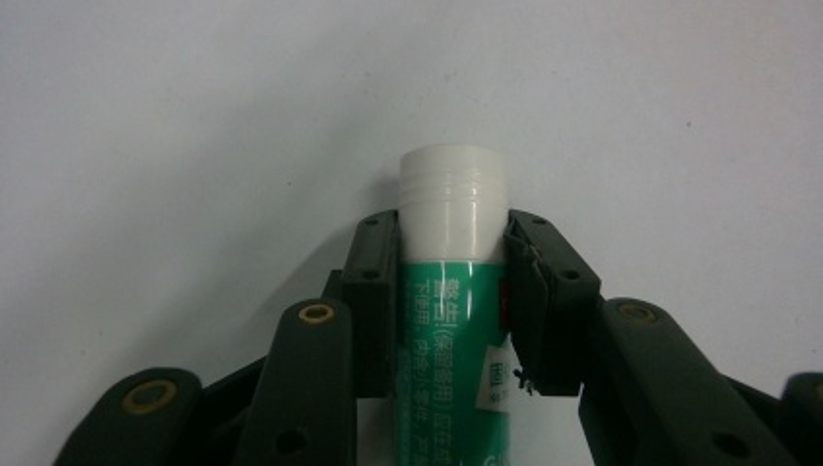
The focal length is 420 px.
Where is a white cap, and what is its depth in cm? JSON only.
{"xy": [453, 173], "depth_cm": 7.8}
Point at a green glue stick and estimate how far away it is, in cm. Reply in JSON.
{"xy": [453, 346], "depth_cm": 7.4}
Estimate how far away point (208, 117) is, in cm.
11.2
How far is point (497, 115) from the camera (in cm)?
11.5
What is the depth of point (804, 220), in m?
0.115
